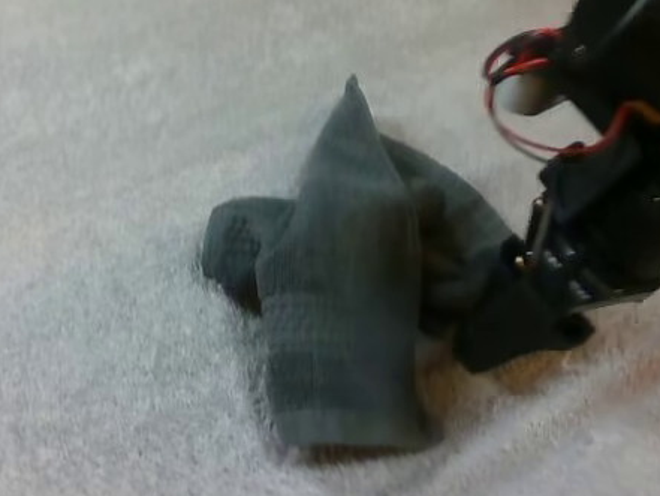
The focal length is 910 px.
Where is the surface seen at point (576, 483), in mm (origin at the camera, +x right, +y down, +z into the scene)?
(121, 115, 443)

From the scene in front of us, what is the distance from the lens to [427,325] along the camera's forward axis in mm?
483

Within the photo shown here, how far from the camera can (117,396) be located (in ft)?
1.412

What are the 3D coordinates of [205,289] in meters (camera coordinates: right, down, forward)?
(-0.064, 0.022, 0.474)

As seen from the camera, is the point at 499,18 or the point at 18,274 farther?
the point at 499,18

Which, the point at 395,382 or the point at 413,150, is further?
the point at 413,150

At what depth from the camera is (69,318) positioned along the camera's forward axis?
0.450 metres

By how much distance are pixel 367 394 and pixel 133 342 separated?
0.382 feet

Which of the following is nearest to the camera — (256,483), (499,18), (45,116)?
(256,483)

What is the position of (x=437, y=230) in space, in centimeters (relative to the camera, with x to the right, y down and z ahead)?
(6.0, -1.0, 50.8)

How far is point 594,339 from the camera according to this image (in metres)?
0.498

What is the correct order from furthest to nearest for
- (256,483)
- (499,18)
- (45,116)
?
(499,18)
(45,116)
(256,483)

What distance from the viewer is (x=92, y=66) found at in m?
0.552

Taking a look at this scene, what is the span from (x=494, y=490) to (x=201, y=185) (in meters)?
0.228

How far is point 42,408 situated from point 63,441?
0.75 inches

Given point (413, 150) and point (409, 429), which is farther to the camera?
point (413, 150)

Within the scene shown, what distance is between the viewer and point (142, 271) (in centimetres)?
47.3

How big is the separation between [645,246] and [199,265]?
0.778 feet

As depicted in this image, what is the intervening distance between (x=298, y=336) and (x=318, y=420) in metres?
0.040

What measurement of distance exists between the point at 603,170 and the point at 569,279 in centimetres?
5.4

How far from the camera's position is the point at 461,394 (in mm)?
463

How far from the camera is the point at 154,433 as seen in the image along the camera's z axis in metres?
0.423

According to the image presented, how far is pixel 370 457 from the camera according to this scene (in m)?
0.433
